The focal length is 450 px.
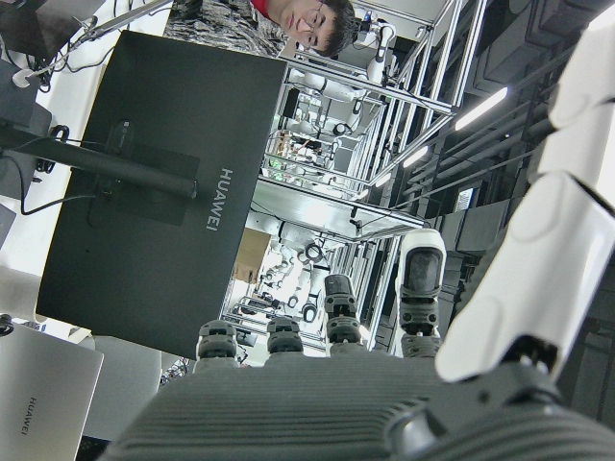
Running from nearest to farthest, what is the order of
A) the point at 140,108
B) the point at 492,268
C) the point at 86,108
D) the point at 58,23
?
the point at 492,268, the point at 58,23, the point at 140,108, the point at 86,108

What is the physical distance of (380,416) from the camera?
96 mm

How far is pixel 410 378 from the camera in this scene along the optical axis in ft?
0.344

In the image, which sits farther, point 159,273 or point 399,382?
point 159,273

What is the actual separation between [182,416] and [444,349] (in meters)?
0.058

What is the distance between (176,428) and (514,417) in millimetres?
65

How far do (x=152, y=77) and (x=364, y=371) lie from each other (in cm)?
76.7

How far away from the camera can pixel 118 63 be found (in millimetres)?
767

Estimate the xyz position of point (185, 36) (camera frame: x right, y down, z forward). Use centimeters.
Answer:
(-40.6, -65.2, 147.3)

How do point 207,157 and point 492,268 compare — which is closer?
point 492,268

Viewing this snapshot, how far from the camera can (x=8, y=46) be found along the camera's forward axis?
0.639 metres

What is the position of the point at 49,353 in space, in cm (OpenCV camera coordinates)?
(-47.0, 21.8, 80.4)

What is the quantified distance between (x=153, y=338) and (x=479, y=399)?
70.1cm

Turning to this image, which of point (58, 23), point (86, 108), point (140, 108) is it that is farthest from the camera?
point (86, 108)

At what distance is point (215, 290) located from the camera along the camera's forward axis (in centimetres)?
71.1

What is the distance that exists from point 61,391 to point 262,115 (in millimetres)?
612

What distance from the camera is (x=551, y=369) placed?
3.17 inches

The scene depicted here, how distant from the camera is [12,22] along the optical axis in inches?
24.03

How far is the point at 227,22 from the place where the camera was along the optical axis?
5.016 ft

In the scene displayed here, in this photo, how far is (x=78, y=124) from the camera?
0.888 metres

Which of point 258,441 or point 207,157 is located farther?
point 207,157

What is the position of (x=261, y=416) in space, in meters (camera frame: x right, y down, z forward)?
(-0.010, 0.039, 0.096)

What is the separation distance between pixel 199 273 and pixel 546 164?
0.666 metres
